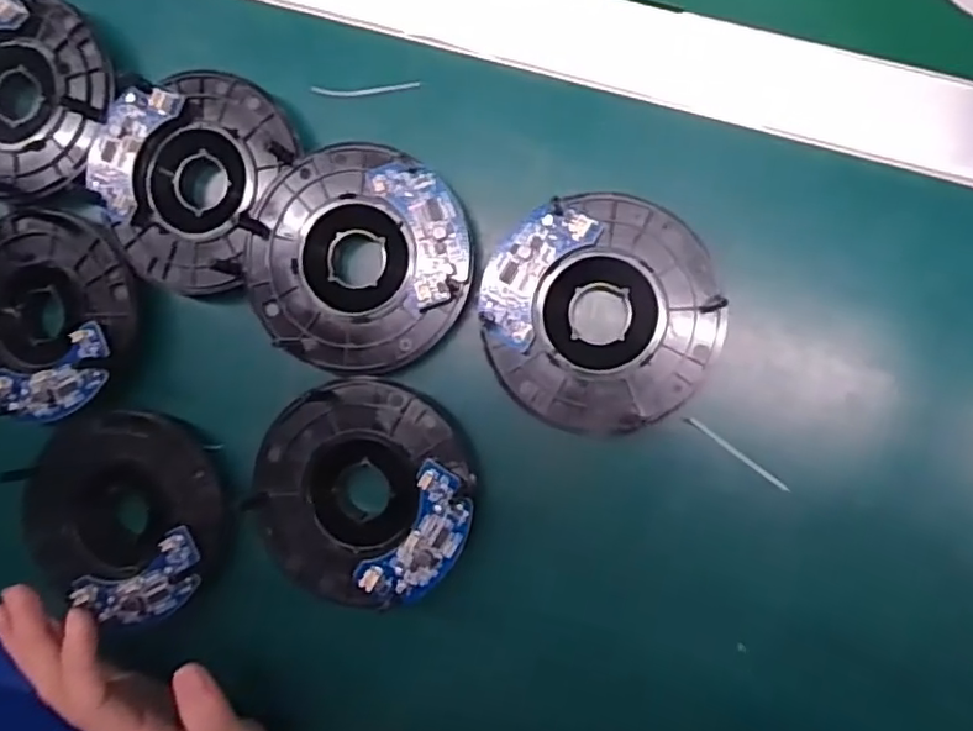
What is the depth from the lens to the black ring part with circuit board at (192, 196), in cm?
34.3
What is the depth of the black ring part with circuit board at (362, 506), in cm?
33.6
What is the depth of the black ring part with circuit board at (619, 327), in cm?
31.9
